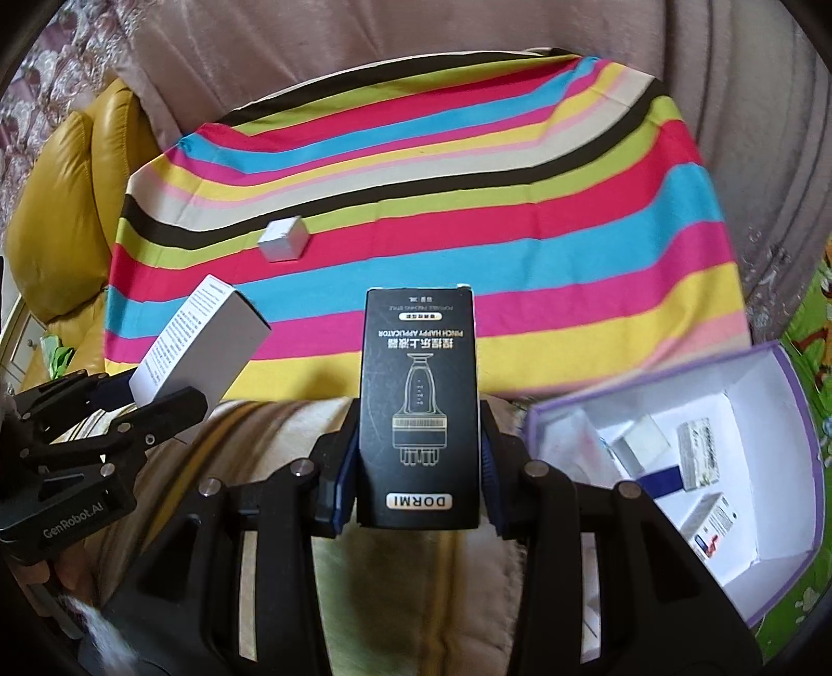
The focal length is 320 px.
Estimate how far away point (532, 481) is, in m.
0.070
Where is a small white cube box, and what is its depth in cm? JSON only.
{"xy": [284, 240], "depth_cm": 31.6}
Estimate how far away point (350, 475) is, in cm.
8.1
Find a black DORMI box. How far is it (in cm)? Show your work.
Location: (420, 400)
Opposite edges: (360, 406), (477, 408)
Size in the image = sqrt((477 - 360)^2 + (408 - 406)^2) = 117 px
Physical size ≈ 3.6 cm
Distance = focal length * physical size / size in the image = 320 * 3.6 / 117 = 9.8 cm
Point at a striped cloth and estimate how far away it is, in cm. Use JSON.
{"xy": [550, 184], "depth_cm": 34.0}
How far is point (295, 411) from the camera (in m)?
0.189
